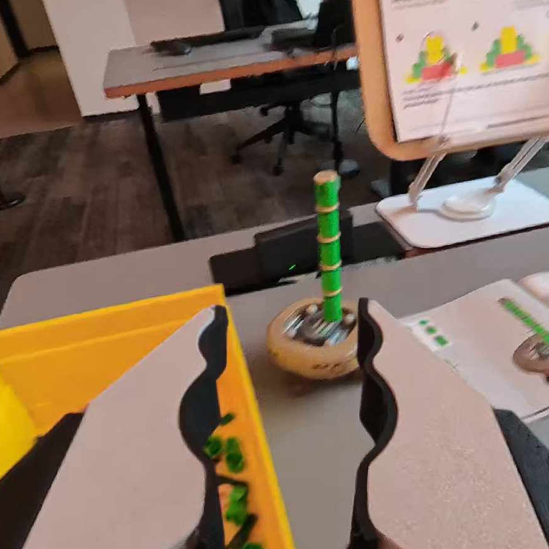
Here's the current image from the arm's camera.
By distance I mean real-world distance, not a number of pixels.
pixel (114, 64) distance from pixel (186, 152) - 160 centimetres.
point-to-point distance pixel (481, 227)–pixel (201, 464) - 68 centimetres.
depth margin pixel (348, 188) over pixel (319, 27) - 104 centimetres.
pixel (481, 227) distance to camera - 68 centimetres.
deeper object, pixel (186, 152) vs pixel (201, 464) - Pixel (186, 152).
measured depth of pixel (431, 79) - 59 centimetres.
distance pixel (348, 188) to pixel (431, 79) - 219 centimetres.
